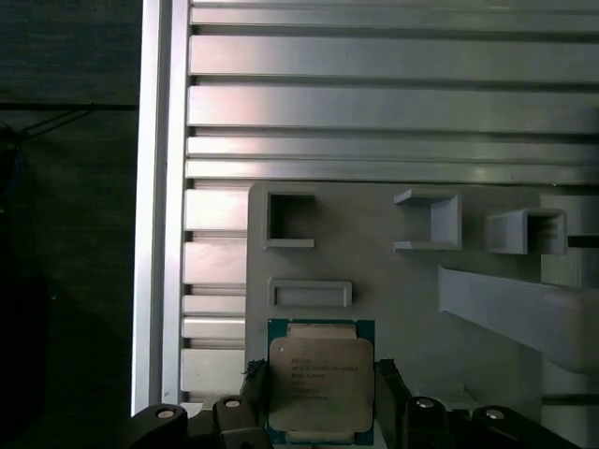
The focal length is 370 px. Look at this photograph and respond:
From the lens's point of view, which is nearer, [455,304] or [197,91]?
[455,304]

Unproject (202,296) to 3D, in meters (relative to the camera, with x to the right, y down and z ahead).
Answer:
(-0.071, 0.051, 0.278)

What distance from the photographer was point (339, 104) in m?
0.28

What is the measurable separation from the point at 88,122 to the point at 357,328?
4.034 ft

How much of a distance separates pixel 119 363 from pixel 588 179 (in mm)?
1183

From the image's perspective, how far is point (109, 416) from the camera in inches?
42.68

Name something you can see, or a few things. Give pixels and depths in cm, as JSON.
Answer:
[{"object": "cpu", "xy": [320, 379], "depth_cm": 15.0}]

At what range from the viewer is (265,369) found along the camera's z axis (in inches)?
5.86

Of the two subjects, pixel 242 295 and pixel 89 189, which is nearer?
pixel 242 295

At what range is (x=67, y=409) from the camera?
1084 millimetres

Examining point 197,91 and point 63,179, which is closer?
point 197,91

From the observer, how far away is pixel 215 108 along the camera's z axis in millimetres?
282

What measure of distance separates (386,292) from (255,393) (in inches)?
6.49

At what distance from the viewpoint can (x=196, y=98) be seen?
0.28 metres

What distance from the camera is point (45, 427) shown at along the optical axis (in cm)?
108.3

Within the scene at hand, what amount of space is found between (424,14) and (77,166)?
113.5 cm

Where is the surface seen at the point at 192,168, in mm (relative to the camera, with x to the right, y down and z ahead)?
(-80, -45, 281)

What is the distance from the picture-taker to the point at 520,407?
26.9cm
